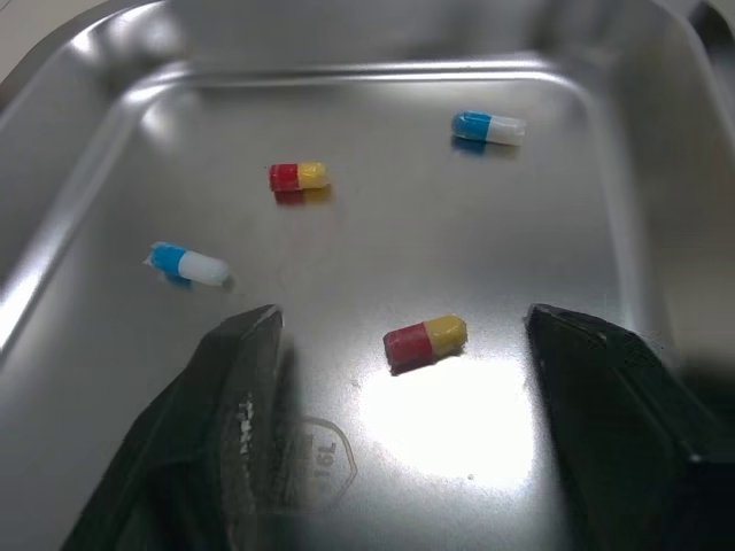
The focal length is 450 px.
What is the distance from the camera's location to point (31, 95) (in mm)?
146

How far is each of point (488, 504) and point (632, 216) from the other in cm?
7.6

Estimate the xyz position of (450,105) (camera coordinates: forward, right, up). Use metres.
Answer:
(0.152, 0.027, 0.057)

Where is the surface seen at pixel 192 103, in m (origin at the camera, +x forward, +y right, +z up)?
(0.169, -0.066, 0.065)

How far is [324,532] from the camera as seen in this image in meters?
0.089

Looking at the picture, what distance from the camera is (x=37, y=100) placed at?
0.146m

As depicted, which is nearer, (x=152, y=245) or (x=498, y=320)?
(x=498, y=320)

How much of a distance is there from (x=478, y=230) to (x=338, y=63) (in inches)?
3.29

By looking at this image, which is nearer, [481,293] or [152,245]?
[481,293]

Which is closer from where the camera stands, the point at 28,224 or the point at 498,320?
the point at 498,320

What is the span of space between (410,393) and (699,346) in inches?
2.30

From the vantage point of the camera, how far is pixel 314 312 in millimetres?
116

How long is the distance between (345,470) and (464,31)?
0.453ft

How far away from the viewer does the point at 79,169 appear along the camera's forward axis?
151 millimetres

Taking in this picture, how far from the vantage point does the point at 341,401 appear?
0.338ft

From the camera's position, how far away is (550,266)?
11.5 cm

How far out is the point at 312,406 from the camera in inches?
4.06

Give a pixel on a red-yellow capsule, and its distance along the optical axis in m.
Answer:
(425, 341), 0.103 m
